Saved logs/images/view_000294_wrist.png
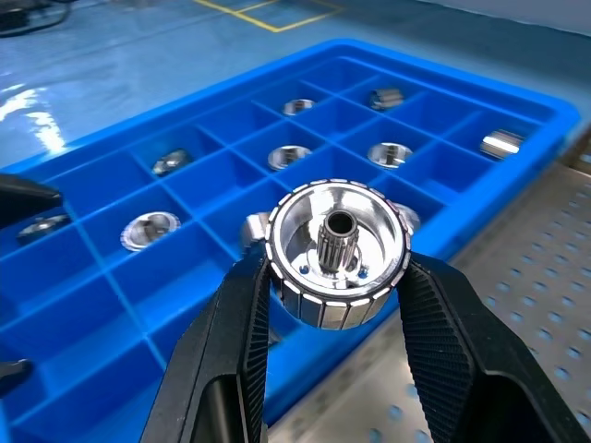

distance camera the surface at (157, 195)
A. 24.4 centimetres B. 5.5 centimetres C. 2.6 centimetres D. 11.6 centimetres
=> A. 24.4 centimetres
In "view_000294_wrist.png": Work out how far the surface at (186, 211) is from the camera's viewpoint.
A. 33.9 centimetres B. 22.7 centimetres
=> B. 22.7 centimetres
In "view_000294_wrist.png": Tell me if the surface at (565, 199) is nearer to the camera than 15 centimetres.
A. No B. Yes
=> A. No
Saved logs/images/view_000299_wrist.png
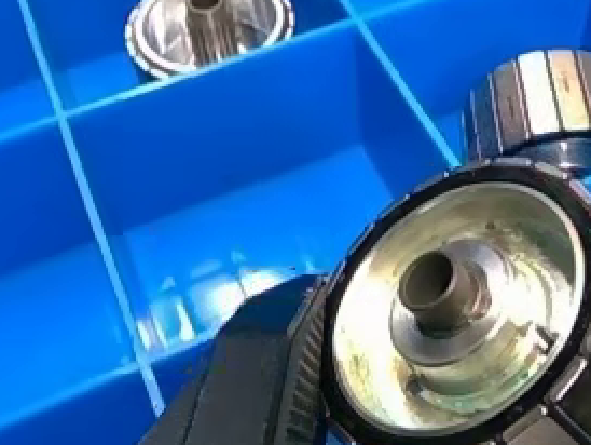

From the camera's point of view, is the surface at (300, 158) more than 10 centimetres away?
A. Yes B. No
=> A. Yes
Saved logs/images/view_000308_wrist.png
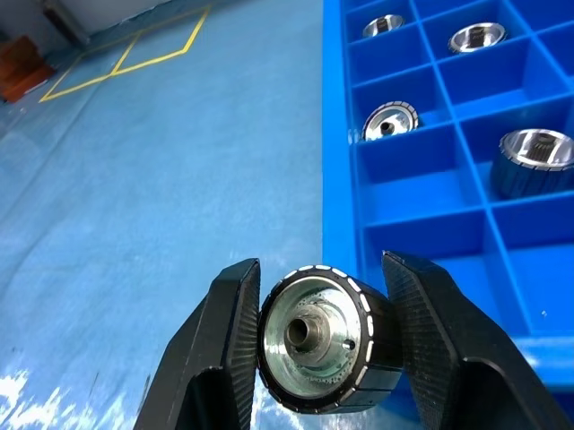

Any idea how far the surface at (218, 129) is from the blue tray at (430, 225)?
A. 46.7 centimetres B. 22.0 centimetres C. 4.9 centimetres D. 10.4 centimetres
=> B. 22.0 centimetres
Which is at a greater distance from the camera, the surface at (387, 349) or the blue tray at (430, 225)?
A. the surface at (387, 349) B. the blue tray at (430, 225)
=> B. the blue tray at (430, 225)
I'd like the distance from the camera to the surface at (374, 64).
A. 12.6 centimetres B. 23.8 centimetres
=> B. 23.8 centimetres
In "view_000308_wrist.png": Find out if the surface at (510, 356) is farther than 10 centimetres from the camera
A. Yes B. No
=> B. No
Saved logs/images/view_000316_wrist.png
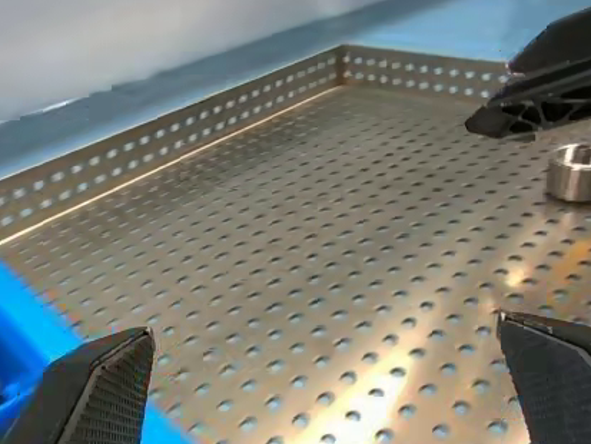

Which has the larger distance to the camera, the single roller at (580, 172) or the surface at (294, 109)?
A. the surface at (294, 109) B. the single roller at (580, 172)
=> A. the surface at (294, 109)
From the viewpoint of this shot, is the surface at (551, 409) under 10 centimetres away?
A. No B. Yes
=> B. Yes
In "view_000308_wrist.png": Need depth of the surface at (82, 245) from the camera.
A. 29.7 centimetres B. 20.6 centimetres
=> A. 29.7 centimetres
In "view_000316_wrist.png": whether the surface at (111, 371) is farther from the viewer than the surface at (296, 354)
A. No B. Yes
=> A. No
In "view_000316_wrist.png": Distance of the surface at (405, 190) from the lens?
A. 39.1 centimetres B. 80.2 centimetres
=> A. 39.1 centimetres
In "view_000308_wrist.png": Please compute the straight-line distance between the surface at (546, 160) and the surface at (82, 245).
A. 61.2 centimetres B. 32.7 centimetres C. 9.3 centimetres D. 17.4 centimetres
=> B. 32.7 centimetres
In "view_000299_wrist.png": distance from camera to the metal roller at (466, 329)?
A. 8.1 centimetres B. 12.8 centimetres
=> A. 8.1 centimetres
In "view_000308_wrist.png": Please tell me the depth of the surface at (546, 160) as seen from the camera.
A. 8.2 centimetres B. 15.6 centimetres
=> B. 15.6 centimetres
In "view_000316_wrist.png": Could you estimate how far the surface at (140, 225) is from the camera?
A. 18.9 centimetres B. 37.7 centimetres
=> B. 37.7 centimetres
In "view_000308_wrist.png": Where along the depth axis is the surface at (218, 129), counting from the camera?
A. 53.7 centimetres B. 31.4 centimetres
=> B. 31.4 centimetres
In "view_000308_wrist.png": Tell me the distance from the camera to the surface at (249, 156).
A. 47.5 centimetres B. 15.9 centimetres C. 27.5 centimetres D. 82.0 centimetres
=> C. 27.5 centimetres
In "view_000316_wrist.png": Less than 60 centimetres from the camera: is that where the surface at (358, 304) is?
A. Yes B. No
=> A. Yes
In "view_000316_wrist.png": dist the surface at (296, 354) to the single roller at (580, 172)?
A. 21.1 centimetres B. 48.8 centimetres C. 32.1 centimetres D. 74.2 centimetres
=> A. 21.1 centimetres
